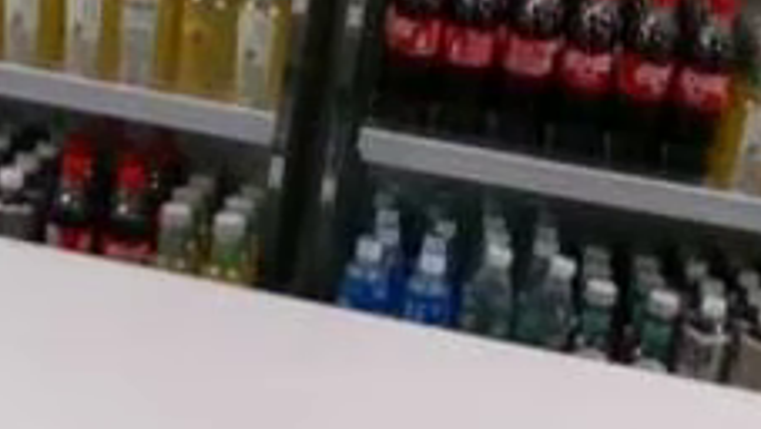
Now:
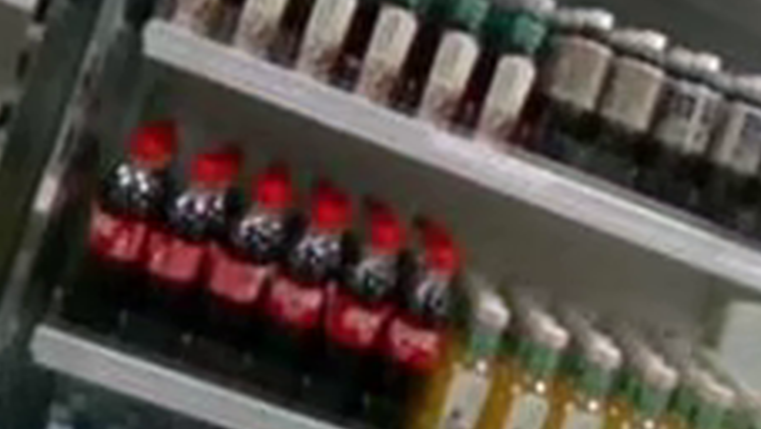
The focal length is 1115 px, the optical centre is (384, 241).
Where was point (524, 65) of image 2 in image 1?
out of view
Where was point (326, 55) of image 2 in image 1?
out of view
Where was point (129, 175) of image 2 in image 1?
out of view
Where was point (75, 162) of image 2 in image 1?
out of view
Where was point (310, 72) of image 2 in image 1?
out of view
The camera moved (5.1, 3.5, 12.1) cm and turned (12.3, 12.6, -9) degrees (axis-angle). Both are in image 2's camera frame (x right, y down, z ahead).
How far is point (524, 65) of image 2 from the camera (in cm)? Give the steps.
In image 1: out of view, so can't triangulate
Estimated depth ≈ 127.6 cm
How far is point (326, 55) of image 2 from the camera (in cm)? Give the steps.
In image 1: out of view, so can't triangulate
Estimated depth ≈ 126.4 cm
